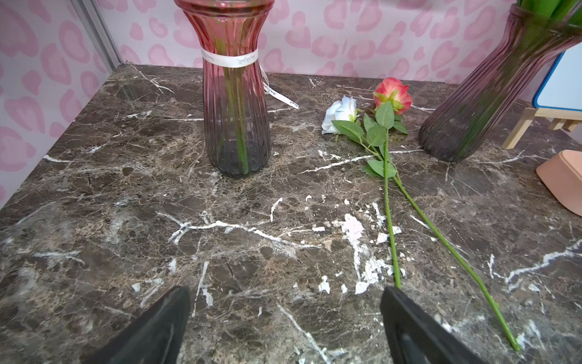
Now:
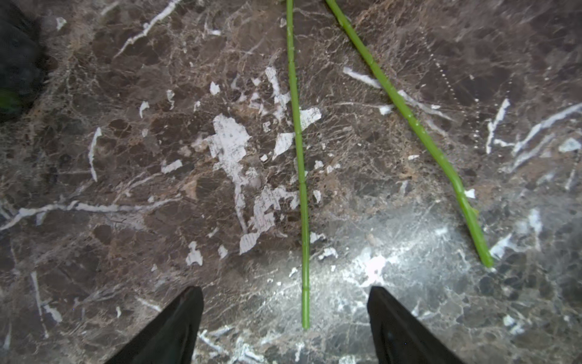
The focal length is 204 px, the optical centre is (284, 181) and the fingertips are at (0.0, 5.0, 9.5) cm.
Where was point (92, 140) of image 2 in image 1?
[276, 202]
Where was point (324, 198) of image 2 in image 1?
[407, 274]
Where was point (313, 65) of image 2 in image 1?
[395, 209]
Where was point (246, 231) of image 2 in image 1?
[360, 280]
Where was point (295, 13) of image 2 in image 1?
[385, 187]
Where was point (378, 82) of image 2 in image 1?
[428, 226]
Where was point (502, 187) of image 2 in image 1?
[507, 300]
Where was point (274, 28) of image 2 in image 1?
[376, 189]
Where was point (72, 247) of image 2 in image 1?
[242, 254]
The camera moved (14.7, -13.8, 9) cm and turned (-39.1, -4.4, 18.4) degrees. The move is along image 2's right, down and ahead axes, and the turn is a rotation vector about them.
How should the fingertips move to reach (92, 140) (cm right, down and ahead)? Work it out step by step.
Same point in image 1: (276, 202)
Lens distortion: small
Without the rotation = (276, 202) rotated by (39.1, 4.4, -18.4) degrees = (274, 49)
Parallax in x = 274 - 92 = 182 px
Pixels from centre = 274 - 284 = -10 px
Depth = (focal length * move right - pixels from centre * move ahead) / parallax = (204 * 14.7 - (-10) * 9) / 182 = (2998.8 - (-90)) / 182 = 3088.8 / 182 = 17.0 cm
Right of the camera ~ -16.0 cm
Down from the camera ~ -3.2 cm
Offset = (right, down, depth) - fingertips = (-16.0, -3.2, 17.0) - (0.0, 5.0, 9.5) = (-16.0, -8.2, 7.5) cm
Between the fingers? no
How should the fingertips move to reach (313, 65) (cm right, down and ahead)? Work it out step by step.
Same point in image 1: (395, 209)
Lens distortion: small
Without the rotation = (395, 209) rotated by (39.1, 4.4, -18.4) degrees = (424, 1)
Parallax in x = 424 - 313 = 111 px
Pixels from centre = 424 - 284 = 140 px
Depth = (focal length * move right - pixels from centre * move ahead) / parallax = (204 * 14.7 - 140 * 9) / 111 = (2998.8 - 1260) / 111 = 1738.8 / 111 = 15.7 cm
Right of the camera ~ 2.2 cm
Down from the camera ~ -8.3 cm
Offset = (right, down, depth) - fingertips = (2.2, -8.3, 15.7) - (0.0, 5.0, 9.5) = (2.2, -13.3, 6.2) cm
Between the fingers? no
